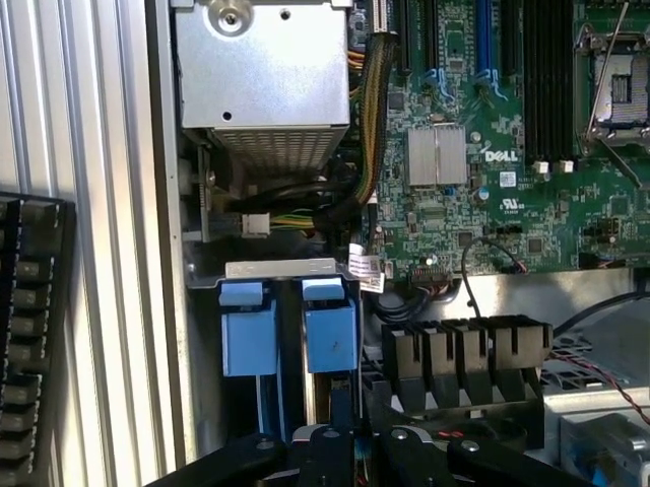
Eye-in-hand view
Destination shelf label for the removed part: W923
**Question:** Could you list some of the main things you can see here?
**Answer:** Keyboard, circuit board, metal box, cables, blue plastic parts, black gripper

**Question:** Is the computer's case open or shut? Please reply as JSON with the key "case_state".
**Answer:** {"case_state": "open"}

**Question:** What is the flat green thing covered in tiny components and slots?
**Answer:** It is a computer circuit board, a motherboard.

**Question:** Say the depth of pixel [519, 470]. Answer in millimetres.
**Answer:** 86 millimeters.

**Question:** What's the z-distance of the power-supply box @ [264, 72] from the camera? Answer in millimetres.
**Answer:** Close to 146 millimeters.

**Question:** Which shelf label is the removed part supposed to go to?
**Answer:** W923

